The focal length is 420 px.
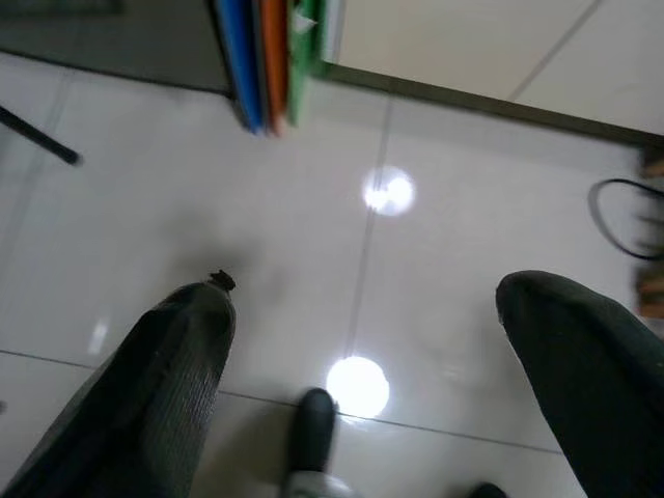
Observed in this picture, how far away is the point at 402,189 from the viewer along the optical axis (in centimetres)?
78.8

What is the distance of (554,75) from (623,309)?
27.65 inches

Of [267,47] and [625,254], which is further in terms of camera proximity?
[625,254]

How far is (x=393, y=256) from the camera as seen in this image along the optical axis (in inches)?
30.01

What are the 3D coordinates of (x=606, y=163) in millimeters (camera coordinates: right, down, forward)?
(551, -182, 863)

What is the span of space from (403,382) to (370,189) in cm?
35.0

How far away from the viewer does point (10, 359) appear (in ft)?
2.237

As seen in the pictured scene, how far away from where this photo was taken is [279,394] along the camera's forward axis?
70.1 cm

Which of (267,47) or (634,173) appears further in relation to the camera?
(634,173)

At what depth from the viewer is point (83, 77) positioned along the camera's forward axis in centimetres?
81.2

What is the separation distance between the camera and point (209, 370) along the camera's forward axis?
8.5cm

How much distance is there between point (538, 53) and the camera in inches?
23.69

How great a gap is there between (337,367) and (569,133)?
669mm

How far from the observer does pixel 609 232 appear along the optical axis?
2.732 feet

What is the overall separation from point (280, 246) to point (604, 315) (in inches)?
27.44

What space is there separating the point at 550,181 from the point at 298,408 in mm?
655

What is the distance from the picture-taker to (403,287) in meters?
0.752

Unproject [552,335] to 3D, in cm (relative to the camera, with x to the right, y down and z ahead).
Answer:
(4.1, 1.6, 8.1)

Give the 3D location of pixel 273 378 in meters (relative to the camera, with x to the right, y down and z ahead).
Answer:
(-0.112, 0.214, 0.706)

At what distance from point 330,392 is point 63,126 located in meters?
0.703

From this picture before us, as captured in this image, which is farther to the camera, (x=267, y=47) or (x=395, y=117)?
(x=395, y=117)
